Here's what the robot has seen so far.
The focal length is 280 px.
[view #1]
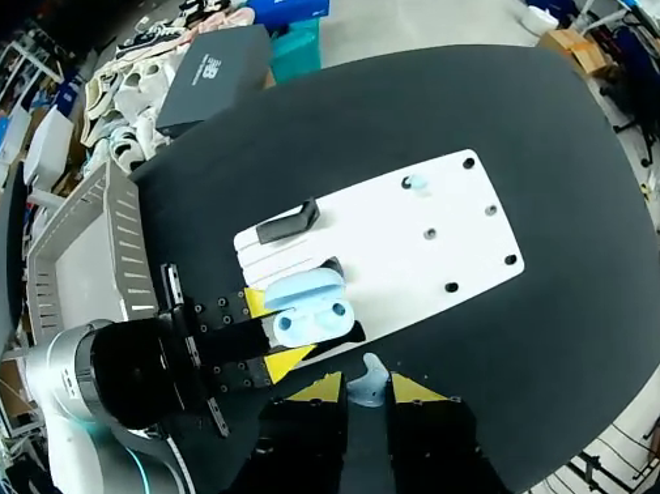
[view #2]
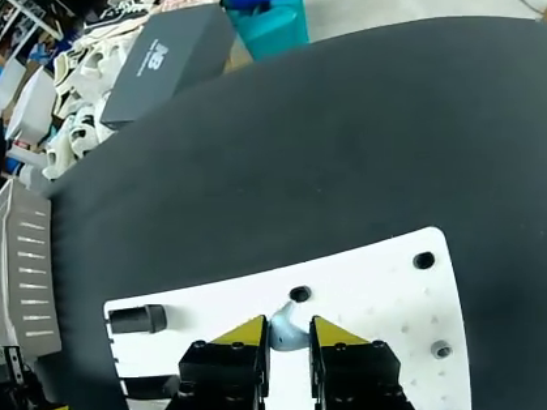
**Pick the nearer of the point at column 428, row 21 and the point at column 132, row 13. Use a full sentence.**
Depth-wise, of the point at column 428, row 21 and the point at column 132, row 13, the nearer is the point at column 428, row 21.

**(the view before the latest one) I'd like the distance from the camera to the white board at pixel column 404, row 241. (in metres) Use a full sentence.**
From the look of it, the white board at pixel column 404, row 241 is 0.278 meters from the camera.

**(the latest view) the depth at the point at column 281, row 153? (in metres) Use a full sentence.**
The point at column 281, row 153 sits 0.208 meters from the camera.

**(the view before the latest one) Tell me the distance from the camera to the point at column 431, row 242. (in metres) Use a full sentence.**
The point at column 431, row 242 is at a depth of 0.274 meters.

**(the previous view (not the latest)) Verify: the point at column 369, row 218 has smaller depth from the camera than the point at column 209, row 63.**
Yes

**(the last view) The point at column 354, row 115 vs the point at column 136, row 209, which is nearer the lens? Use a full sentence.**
Out of the point at column 354, row 115 and the point at column 136, row 209, closest to the camera is the point at column 354, row 115.

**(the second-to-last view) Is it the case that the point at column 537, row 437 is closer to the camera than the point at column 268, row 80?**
Yes

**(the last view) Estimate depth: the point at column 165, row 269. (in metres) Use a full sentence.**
Along the camera's viewing axis, the point at column 165, row 269 is 0.218 meters out.

